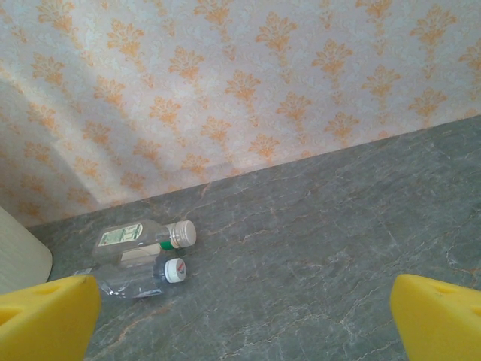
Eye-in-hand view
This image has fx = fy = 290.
### How much is the width of the white cap located at 175,271 in millimeters?
~29 mm

### Pick the farther one: the green label located at 121,235 or the white cap located at 175,271.
the green label

